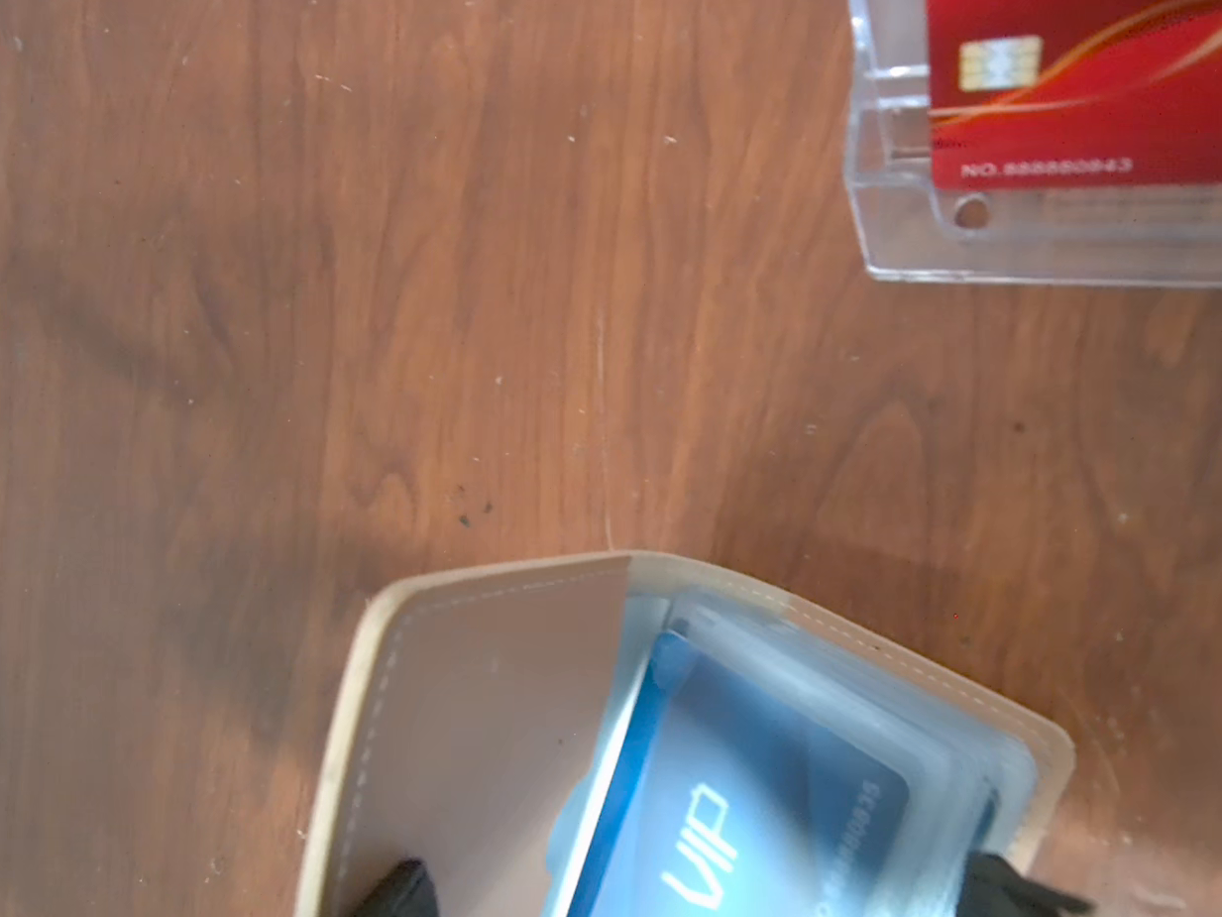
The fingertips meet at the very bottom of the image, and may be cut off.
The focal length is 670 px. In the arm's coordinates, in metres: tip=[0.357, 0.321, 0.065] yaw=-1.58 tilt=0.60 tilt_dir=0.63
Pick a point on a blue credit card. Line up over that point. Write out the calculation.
Blue credit card: at (752, 816)
Where the gripper would land: (772, 815)
Error right in the image ≈ -0.004 m
Error up in the image ≈ -0.001 m
Image right, in the arm's axes = (cos(yaw), sin(yaw)) = (cos(-1.58), sin(-1.58)) = (-0.009, -1.000)
Image up, in the arm's axes = (-sin(yaw), cos(yaw)) = (1.000, -0.009)
Move = error right · image right + error up · image up = -0.004 · (-0.009, -1.000) + (-0.001) · (1.000, -0.009) = (-0.001, 0.004) m
New position = tip + move = (0.357, 0.321) + (-0.001, 0.004) = (0.356, 0.325) m
Distance to move = √((-0.001)² + 0.004²) = 0.004 m
Lined up to begin with (within 0.02 m)? 0.004 < 0.02, so yes
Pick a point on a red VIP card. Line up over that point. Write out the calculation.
Red VIP card: at (1123, 56)
Where the gripper would land: (772, 815)
Error right in the image ≈ 0.054 m
Error up in the image ≈ 0.114 m
Image right, in the arm's axes = (cos(yaw), sin(yaw)) = (cos(-1.58), sin(-1.58)) = (-0.009, -1.000)
Image up, in the arm's axes = (-sin(yaw), cos(yaw)) = (1.000, -0.009)
Move = error right · image right + error up · image up = 0.054 · (-0.009, -1.000) + 0.114 · (1.000, -0.009) = (0.114, -0.055) m
New position = tip + move = (0.357, 0.321) + (0.114, -0.055) = (0.471, 0.266) m
Distance to move = √(0.114² + (-0.055)²) = 0.127 m
Lined up to begin with (within 0.02 m)? 0.127 ≥ 0.02, so no
